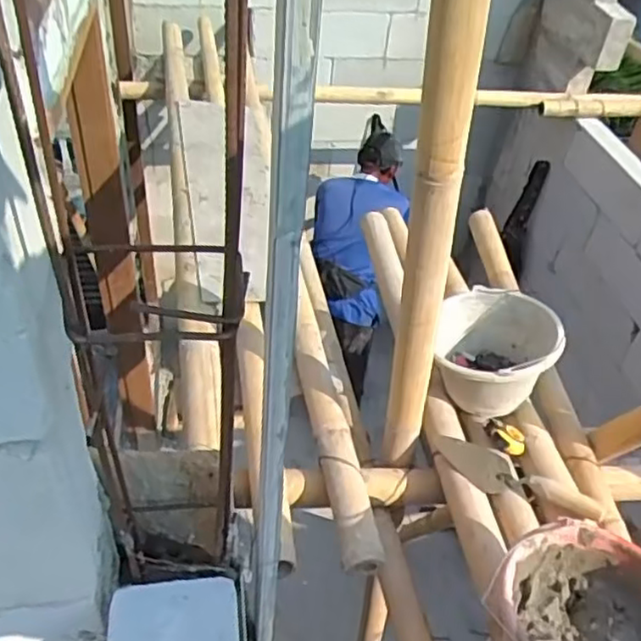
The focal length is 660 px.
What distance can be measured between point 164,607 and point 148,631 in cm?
2.0

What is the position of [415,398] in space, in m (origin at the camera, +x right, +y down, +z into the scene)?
(0.162, 0.133, 1.131)

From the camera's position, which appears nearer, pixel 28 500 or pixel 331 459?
pixel 28 500

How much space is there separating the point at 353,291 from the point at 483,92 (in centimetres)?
85.0

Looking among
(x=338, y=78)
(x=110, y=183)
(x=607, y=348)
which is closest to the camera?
(x=110, y=183)

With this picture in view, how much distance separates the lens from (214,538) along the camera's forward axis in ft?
2.195

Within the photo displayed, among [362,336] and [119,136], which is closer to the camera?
[119,136]

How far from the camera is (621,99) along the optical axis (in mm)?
2365

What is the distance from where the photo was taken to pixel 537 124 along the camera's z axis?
240.7 cm

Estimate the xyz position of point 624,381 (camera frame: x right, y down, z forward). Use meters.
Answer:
(1.043, 0.208, 2.262)

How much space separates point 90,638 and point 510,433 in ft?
2.666

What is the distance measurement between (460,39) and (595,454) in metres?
0.802

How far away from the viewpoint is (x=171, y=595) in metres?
0.517

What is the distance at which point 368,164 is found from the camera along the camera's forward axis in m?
2.512

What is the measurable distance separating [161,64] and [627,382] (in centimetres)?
189.9

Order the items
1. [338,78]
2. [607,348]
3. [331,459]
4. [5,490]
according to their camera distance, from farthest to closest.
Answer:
[338,78]
[607,348]
[331,459]
[5,490]

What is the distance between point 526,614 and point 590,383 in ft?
5.279

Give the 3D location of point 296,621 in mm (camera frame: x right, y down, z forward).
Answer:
(-86, 1076, 2358)

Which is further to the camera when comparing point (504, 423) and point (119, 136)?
point (119, 136)

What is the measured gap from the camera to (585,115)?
2.373 metres

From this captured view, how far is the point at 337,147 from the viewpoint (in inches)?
112.15

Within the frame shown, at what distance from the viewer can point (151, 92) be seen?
215.1 centimetres

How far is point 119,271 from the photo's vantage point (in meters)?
2.235
